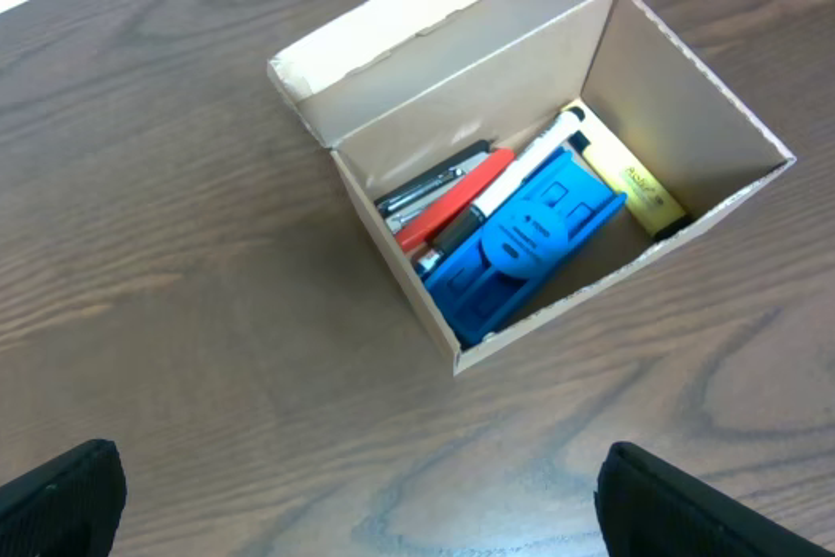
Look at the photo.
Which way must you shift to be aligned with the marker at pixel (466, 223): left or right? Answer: right
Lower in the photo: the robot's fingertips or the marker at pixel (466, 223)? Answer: the robot's fingertips
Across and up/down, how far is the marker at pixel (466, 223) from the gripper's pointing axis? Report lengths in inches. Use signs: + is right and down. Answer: (3.0, 1.7)
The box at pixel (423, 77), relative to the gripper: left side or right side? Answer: right
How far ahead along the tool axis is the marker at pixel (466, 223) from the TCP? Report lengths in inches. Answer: 10.4
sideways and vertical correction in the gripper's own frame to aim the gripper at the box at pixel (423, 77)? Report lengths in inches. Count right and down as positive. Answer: (1.5, -2.0)
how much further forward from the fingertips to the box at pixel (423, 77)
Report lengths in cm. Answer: 24.0
